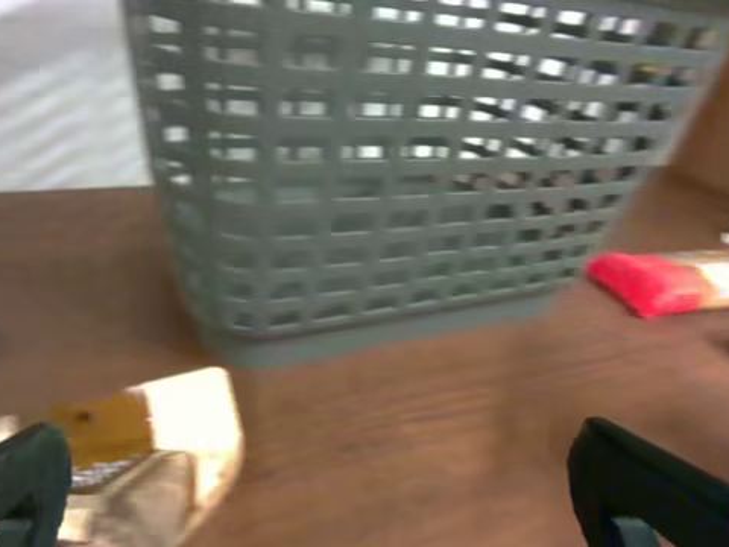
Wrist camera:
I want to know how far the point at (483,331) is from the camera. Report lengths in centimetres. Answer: Close to 42.9 cm.
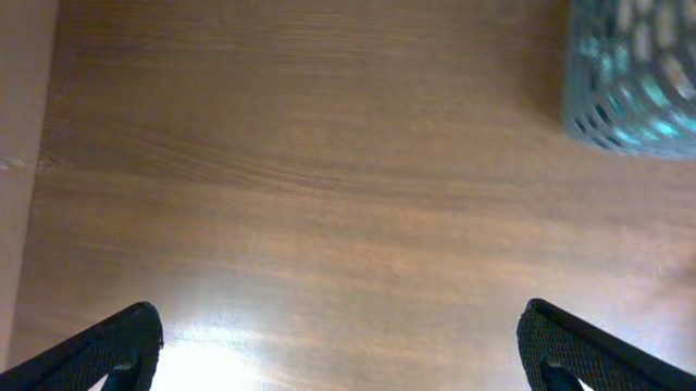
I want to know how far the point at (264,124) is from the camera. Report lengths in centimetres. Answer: Close to 43.7 cm.
